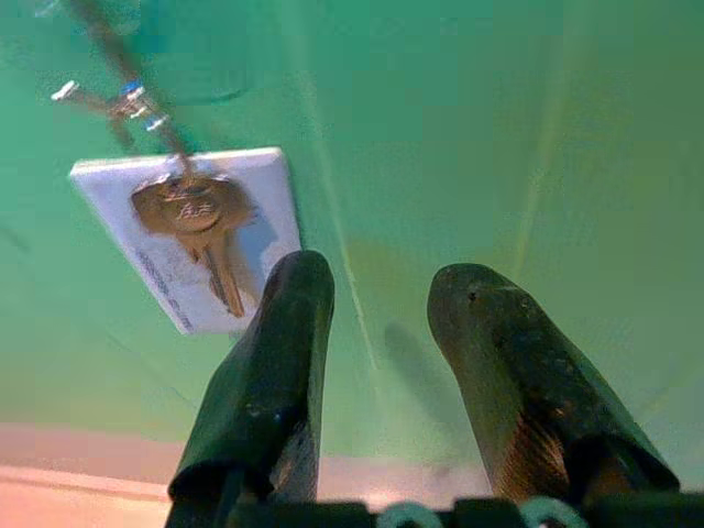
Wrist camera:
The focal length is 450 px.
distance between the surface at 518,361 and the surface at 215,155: 8.3 centimeters
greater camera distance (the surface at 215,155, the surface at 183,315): The surface at 183,315
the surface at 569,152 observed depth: 10.2 centimeters
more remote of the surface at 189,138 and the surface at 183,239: The surface at 183,239
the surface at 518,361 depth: 6.5 centimeters
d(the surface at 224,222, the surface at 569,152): 8.9 centimeters
